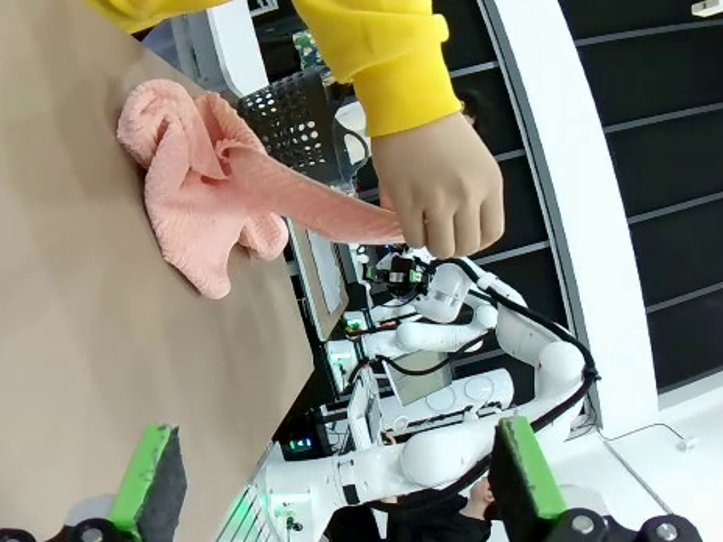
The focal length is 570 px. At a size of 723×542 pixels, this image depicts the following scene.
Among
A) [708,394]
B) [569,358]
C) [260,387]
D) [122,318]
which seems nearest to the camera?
[122,318]

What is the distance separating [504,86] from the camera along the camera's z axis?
14.991ft

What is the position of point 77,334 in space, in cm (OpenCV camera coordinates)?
(-22.0, 4.9, 40.0)

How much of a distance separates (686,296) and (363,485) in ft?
14.347

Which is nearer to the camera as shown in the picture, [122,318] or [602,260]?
[122,318]

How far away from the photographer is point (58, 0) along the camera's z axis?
467 millimetres

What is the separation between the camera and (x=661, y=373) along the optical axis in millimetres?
4452

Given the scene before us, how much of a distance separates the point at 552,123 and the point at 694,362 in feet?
8.071

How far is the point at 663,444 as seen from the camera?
3.951 m

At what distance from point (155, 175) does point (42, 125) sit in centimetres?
16.9

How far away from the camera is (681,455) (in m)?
3.674

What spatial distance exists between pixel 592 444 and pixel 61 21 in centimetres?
485.6

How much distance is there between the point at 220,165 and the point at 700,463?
418.2cm

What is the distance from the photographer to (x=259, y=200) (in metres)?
0.687

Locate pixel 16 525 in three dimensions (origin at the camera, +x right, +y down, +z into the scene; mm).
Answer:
(-204, 152, 269)

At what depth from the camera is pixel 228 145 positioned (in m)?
0.663

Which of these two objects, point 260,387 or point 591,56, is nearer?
point 260,387

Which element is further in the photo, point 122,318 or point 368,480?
point 368,480

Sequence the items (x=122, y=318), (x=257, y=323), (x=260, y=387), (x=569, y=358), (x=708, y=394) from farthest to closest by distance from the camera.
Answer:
(x=708, y=394) → (x=569, y=358) → (x=257, y=323) → (x=260, y=387) → (x=122, y=318)

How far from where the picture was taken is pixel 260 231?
0.883 meters

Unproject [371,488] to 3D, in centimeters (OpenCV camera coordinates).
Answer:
(2.2, 43.3, 107.2)

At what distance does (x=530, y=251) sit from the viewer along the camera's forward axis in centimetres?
460.7

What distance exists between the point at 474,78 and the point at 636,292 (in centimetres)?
225.9
